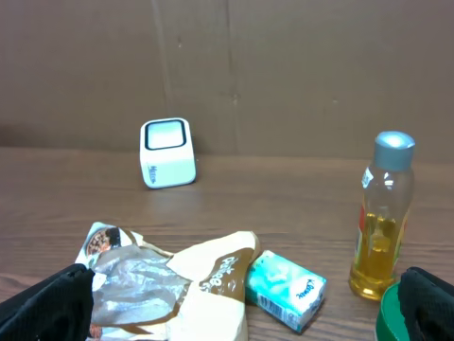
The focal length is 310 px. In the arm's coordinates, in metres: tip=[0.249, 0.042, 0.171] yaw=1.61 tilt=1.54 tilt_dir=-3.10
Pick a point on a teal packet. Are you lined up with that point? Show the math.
Teal packet: pixel (285, 288)
Going straight down, the gripper lands: below the picture
Error right in the picture ≈ 0.023 m
Error up in the picture ≈ 0.142 m
Picture right, in the arm's axes = (cos(yaw), sin(yaw)) = (cos(1.61), sin(1.61)) = (-0.039, 0.999)
Picture up, in the arm's axes = (-sin(yaw), cos(yaw)) = (-0.999, -0.039)
Move = error right * picture right + error up * picture up = 0.023 * (-0.039, 0.999) + 0.142 * (-0.999, -0.039) = (-0.143, 0.017) m
Goal = tip + move = (0.249, 0.042) + (-0.143, 0.017) = (0.106, 0.059) m
Distance to move = sqrt((-0.143)^2 + 0.017^2) = 0.144 m
Lined up (within 0.02 m)? 0.144 >= 0.02, so no
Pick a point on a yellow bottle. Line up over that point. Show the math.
Yellow bottle: pixel (387, 180)
Going straight down, the gripper lands: below the picture
Error right in the picture ≈ 0.111 m
Error up in the picture ≈ 0.160 m
Picture right, in the arm's axes = (cos(yaw), sin(yaw)) = (cos(1.61), sin(1.61)) = (-0.039, 0.999)
Picture up, in the arm's axes = (-sin(yaw), cos(yaw)) = (-0.999, -0.039)
Move = error right * picture right + error up * picture up = 0.111 * (-0.039, 0.999) + 0.160 * (-0.999, -0.039) = (-0.164, 0.105) m
Goal = tip + move = (0.249, 0.042) + (-0.164, 0.105) = (0.085, 0.147) m
Distance to move = sqrt((-0.164)^2 + 0.105^2) = 0.195 m
Lined up to begin with (within 0.02 m)? 0.195 >= 0.02, so no
